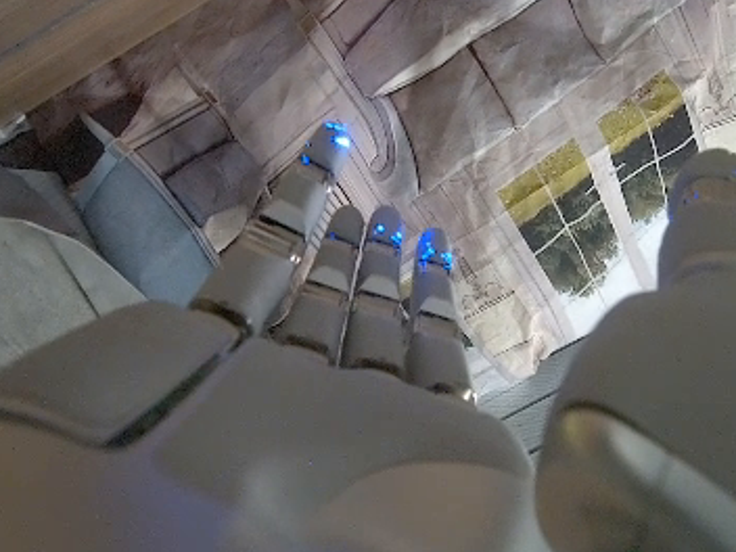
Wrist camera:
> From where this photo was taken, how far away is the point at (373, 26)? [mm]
714
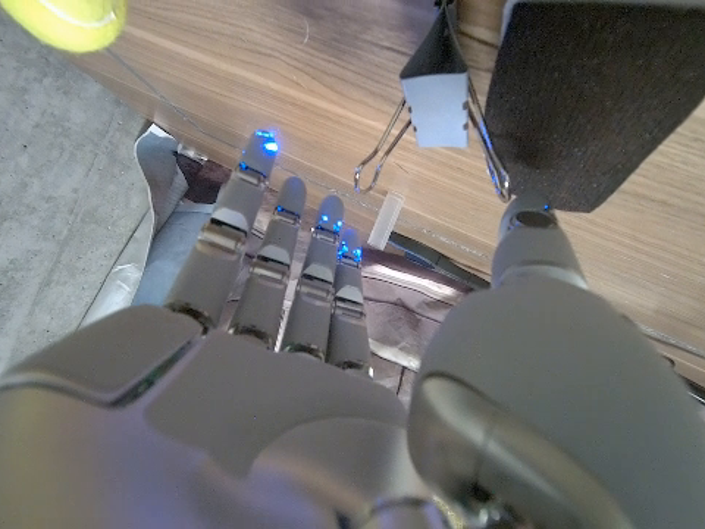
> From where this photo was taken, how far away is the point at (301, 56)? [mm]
213
